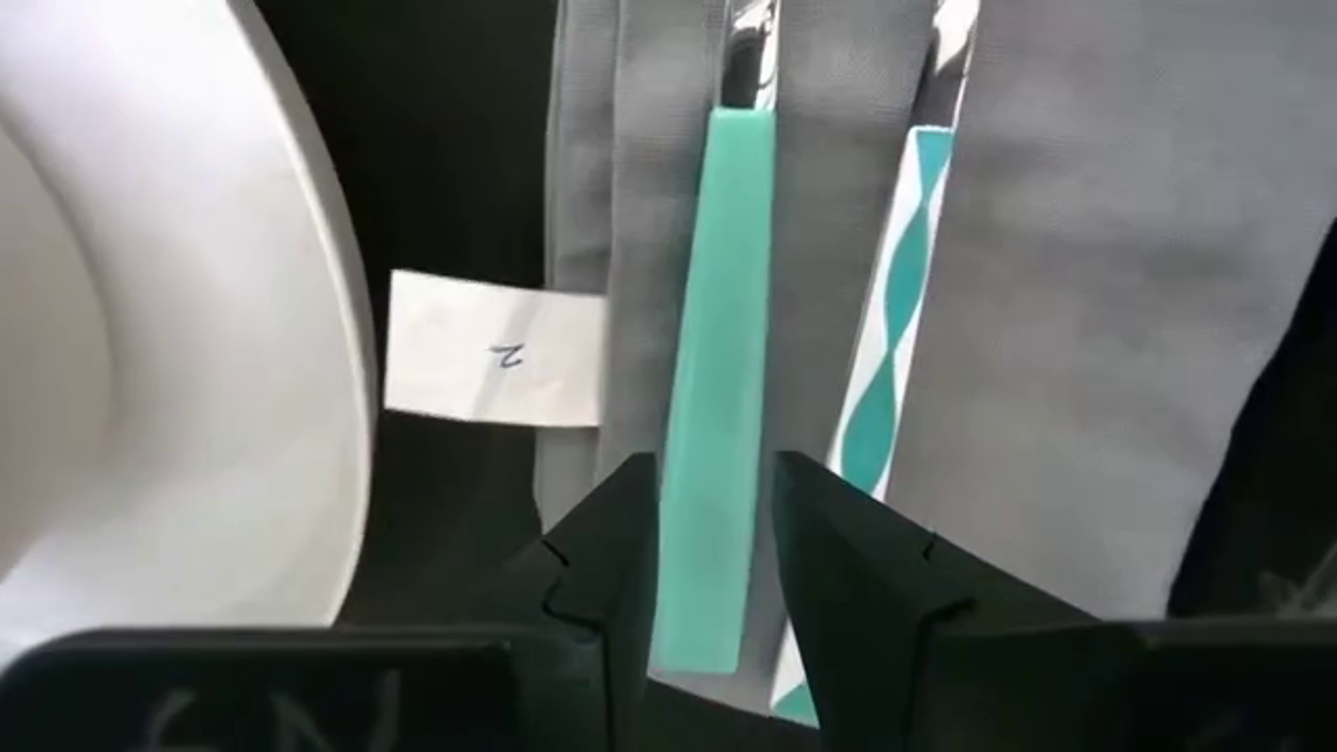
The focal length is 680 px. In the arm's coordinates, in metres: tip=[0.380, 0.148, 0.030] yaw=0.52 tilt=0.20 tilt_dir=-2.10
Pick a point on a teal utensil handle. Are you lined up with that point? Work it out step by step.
Teal utensil handle: at (711, 356)
Spot straight below the gripper: (735, 447)
Offset right in the picture ≈ -0.005 m
Offset up in the picture ≈ 0.016 m
Picture right, in the arm's axes = (cos(yaw), sin(yaw)) = (cos(0.52), sin(0.52)) = (0.868, 0.497)
Picture up, in the arm's axes = (-sin(yaw), cos(yaw)) = (-0.497, 0.868)
Move = offset right × picture right + offset up × picture up = -0.005 × (0.868, 0.497) + 0.016 × (-0.497, 0.868) = (-0.012, 0.011) m
Goal = tip + move = (0.380, 0.148) + (-0.012, 0.011) = (0.368, 0.159) m
Length of the move = √((-0.012)² + 0.011²) = 0.016 m
Lined up (within 0.02 m)? 0.016 < 0.02, so yes
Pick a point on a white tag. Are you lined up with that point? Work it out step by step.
White tag: at (498, 351)
Spot straight below the gripper: (735, 447)
Offset right in the picture ≈ -0.045 m
Offset up in the picture ≈ 0.012 m
Picture right, in the arm's axes = (cos(yaw), sin(yaw)) = (cos(0.52), sin(0.52)) = (0.868, 0.497)
Picture up, in the arm's axes = (-sin(yaw), cos(yaw)) = (-0.497, 0.868)
Move = offset right × picture right + offset up × picture up = -0.045 × (0.868, 0.497) + 0.012 × (-0.497, 0.868) = (-0.045, -0.012) m
Goal = tip + move = (0.380, 0.148) + (-0.045, -0.012) = (0.335, 0.136) m
Length of the move = √((-0.045)² + (-0.012)²) = 0.047 m
Lined up (within 0.02 m)? 0.047 ≥ 0.02, so no
